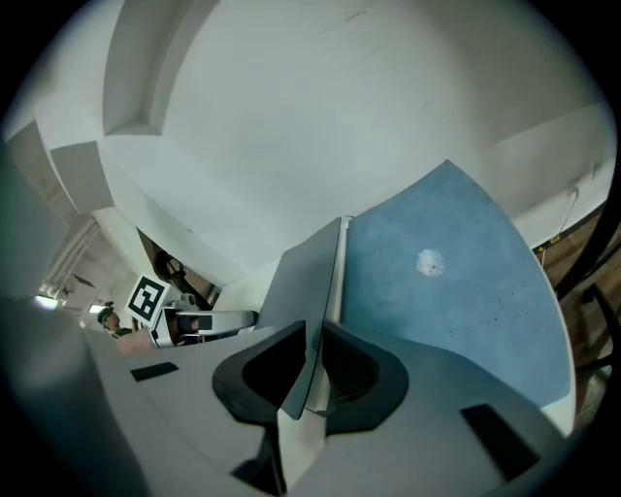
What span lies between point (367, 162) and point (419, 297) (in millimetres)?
168

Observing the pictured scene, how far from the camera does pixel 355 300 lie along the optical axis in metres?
0.140

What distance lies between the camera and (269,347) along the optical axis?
0.065 meters

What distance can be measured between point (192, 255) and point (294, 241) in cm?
43.7

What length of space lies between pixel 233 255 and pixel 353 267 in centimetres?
35.3

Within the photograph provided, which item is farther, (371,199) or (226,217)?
(226,217)

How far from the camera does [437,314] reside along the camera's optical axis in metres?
0.080

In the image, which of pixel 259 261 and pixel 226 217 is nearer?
pixel 226 217

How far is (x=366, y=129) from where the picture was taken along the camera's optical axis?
0.457ft

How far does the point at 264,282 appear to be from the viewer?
321 mm

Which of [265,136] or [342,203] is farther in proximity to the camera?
[342,203]

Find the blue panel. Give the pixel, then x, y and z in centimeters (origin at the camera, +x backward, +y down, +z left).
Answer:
[446, 273], at (-9.0, 1.8, -10.7)

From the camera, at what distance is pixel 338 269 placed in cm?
15.5

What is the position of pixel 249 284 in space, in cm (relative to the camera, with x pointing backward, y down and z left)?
(-38.3, 9.6, 16.8)

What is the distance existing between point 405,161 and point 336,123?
9.9 centimetres

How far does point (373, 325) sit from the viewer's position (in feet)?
0.352

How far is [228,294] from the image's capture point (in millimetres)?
485

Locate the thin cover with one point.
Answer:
(306,281)

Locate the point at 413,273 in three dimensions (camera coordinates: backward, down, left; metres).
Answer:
(-0.108, 0.019, -0.087)
